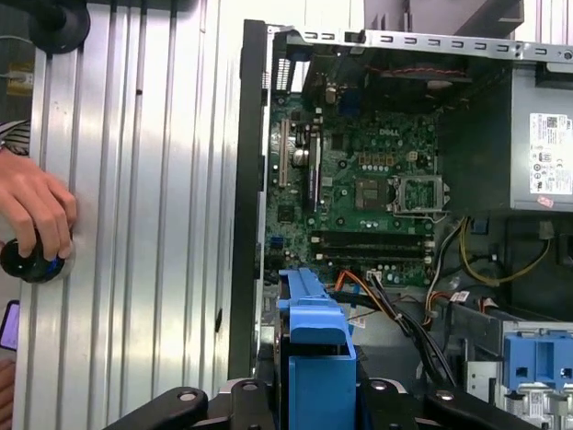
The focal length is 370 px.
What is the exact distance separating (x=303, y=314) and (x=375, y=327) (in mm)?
401

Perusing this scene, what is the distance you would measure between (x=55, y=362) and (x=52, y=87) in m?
0.36

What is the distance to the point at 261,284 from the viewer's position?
12.44 inches

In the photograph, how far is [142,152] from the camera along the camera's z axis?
483 millimetres

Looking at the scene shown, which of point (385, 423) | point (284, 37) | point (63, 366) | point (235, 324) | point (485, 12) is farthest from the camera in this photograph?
point (63, 366)

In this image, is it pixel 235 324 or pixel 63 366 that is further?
pixel 63 366

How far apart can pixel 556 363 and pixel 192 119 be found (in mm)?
484

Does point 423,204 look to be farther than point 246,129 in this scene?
Yes

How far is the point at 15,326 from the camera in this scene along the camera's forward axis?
1.969ft

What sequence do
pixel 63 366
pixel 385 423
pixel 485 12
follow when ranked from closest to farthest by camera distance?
1. pixel 385 423
2. pixel 485 12
3. pixel 63 366

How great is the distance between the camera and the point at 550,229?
1.325 ft

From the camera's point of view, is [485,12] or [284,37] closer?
[284,37]

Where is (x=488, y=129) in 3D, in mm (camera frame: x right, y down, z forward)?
(213, -90, 384)

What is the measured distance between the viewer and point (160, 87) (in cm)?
49.0

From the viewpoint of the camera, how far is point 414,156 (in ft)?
1.56

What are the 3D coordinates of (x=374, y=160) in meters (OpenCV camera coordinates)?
(0.115, -0.071, 0.479)

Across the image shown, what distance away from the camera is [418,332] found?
406 millimetres

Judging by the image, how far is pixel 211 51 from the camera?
1.632 ft

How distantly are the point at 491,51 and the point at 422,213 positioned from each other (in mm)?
207

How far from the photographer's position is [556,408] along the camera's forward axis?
332mm

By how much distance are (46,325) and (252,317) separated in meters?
0.32

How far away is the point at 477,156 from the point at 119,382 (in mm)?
516

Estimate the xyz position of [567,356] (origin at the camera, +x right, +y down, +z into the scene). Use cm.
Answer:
(25.7, 12.9, 32.7)
